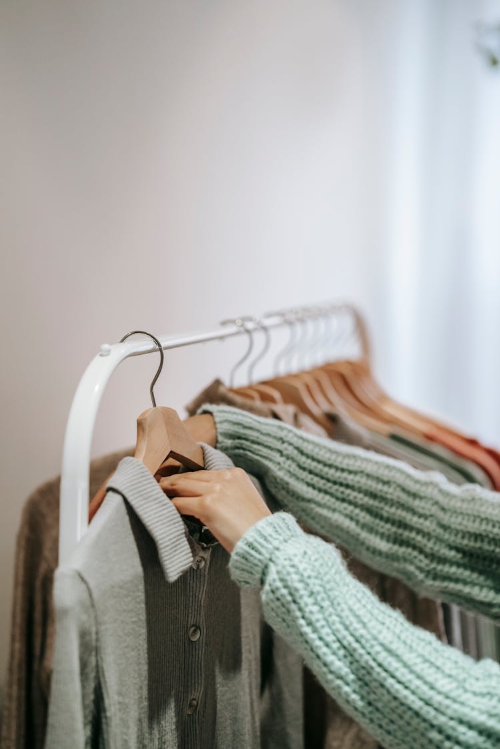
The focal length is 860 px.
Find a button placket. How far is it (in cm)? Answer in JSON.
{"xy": [196, 638], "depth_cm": 95.6}
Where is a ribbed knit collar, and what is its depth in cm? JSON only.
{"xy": [161, 508], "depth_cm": 88.5}
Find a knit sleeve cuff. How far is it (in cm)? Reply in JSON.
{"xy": [261, 547], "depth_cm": 85.8}
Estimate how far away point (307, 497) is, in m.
1.069
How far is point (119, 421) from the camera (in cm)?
140.5
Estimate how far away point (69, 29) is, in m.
1.293
